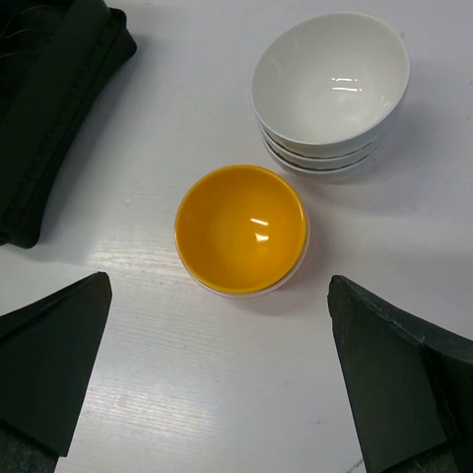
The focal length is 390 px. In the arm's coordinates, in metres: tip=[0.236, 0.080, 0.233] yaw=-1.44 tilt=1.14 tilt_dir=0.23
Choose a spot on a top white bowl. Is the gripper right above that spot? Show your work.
Top white bowl: at (328, 86)
Spot straight below the gripper: (276, 314)
Error right in the picture ≈ 0.056 m
Error up in the picture ≈ 0.187 m
Picture right, in the arm's axes = (cos(yaw), sin(yaw)) = (cos(-1.44), sin(-1.44)) = (0.130, -0.991)
Picture up, in the arm's axes = (-sin(yaw), cos(yaw)) = (0.991, 0.130)
Move = error right × picture right + error up × picture up = 0.056 × (0.130, -0.991) + 0.187 × (0.991, 0.130) = (0.193, -0.031) m
Target = tip + move = (0.236, 0.080) + (0.193, -0.031) = (0.429, 0.049) m
Length of the move = √(0.193² + (-0.031)²) = 0.195 m
Lined up (within 0.02 m)? 0.195 ≥ 0.02, so no
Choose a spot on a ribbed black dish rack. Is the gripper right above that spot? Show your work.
Ribbed black dish rack: at (31, 84)
Spot straight below the gripper: (276, 314)
Error right in the picture ≈ -0.216 m
Error up in the picture ≈ 0.209 m
Picture right, in the arm's axes = (cos(yaw), sin(yaw)) = (cos(-1.44), sin(-1.44)) = (0.130, -0.991)
Picture up, in the arm's axes = (-sin(yaw), cos(yaw)) = (0.991, 0.130)
Move = error right × picture right + error up × picture up = -0.216 × (0.130, -0.991) + 0.209 × (0.991, 0.130) = (0.179, 0.241) m
Target = tip + move = (0.236, 0.080) + (0.179, 0.241) = (0.415, 0.321) m
Length of the move = √(0.179² + 0.241²) = 0.300 m
Lined up (within 0.02 m)? 0.300 ≥ 0.02, so no
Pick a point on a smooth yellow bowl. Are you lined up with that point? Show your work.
Smooth yellow bowl: at (240, 224)
Spot straight below the gripper: (276, 314)
Error right in the picture ≈ -0.029 m
Error up in the picture ≈ 0.081 m
Picture right, in the arm's axes = (cos(yaw), sin(yaw)) = (cos(-1.44), sin(-1.44)) = (0.130, -0.991)
Picture up, in the arm's axes = (-sin(yaw), cos(yaw)) = (0.991, 0.130)
Move = error right × picture right + error up × picture up = -0.029 × (0.130, -0.991) + 0.081 × (0.991, 0.130) = (0.077, 0.039) m
Target = tip + move = (0.236, 0.080) + (0.077, 0.039) = (0.313, 0.119) m
Length of the move = √(0.077² + 0.039²) = 0.086 m
Lined up (within 0.02 m)? 0.086 ≥ 0.02, so no
